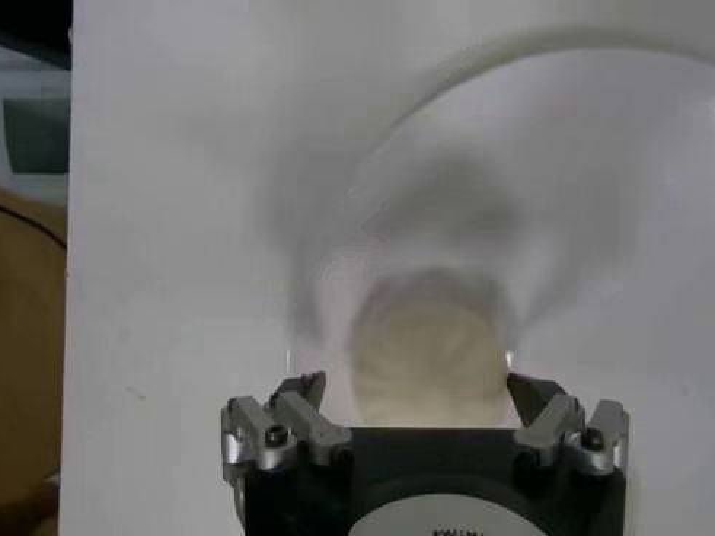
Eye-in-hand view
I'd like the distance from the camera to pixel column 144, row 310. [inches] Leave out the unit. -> 11.1
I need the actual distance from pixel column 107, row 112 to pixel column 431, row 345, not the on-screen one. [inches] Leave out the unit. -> 8.9
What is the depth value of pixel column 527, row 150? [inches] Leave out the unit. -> 9.6
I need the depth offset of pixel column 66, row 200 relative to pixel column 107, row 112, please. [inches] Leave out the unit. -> 25.6
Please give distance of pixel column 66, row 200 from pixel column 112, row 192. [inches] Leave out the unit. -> 30.1
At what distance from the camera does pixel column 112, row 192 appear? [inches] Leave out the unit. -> 11.2
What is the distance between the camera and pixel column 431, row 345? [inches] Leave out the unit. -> 10.5
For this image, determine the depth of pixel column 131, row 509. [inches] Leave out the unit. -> 11.3
